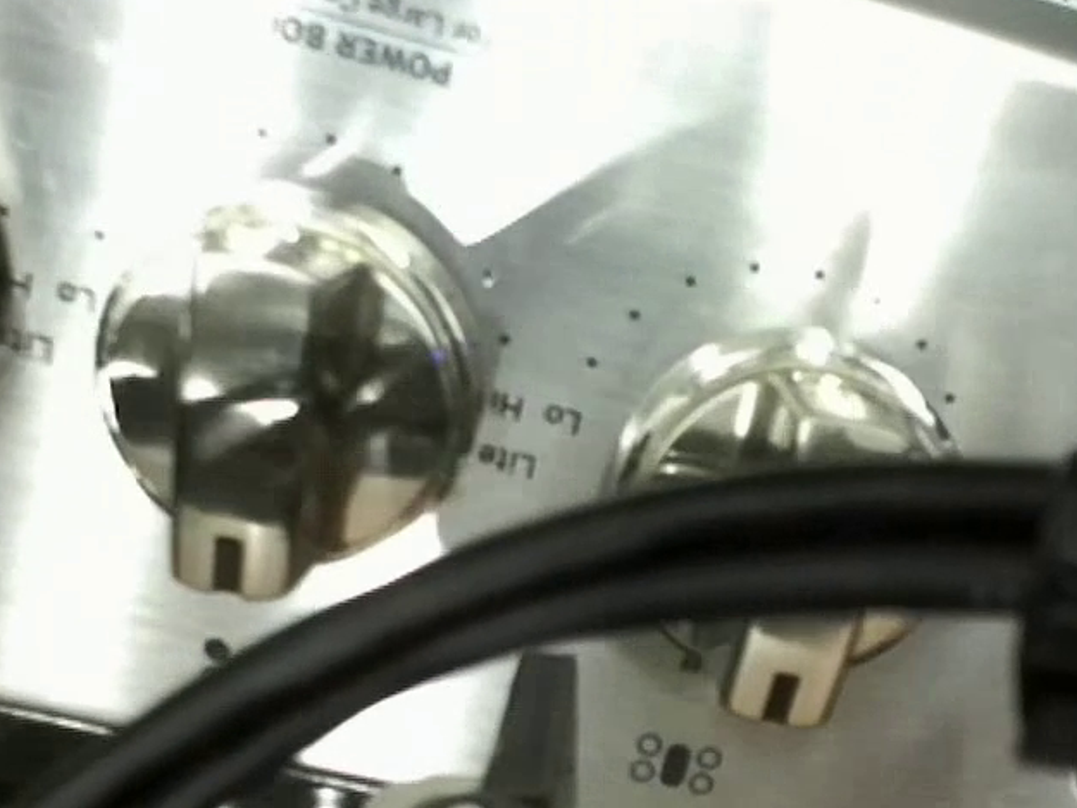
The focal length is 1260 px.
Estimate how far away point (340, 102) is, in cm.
17.1
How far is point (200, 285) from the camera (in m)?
0.153
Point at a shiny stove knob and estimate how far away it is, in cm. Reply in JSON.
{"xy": [293, 372], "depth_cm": 15.5}
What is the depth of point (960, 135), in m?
0.174
